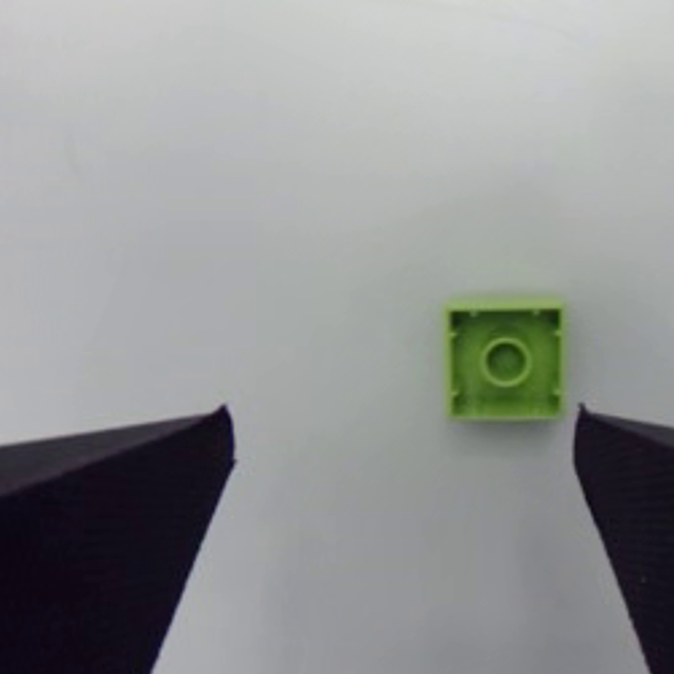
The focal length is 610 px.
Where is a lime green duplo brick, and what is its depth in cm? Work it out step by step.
Location: (500, 328)
Endpoints: (504, 299), (504, 417)
Size in pixels = 417 - 299 = 118 px
Actual size ≈ 3.2 cm
Depth = focal length × actual size / size in pixels = 610 × 3.2 / 118 = 16.5 cm
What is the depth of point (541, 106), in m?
0.169
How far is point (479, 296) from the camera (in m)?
0.178
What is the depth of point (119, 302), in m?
0.201
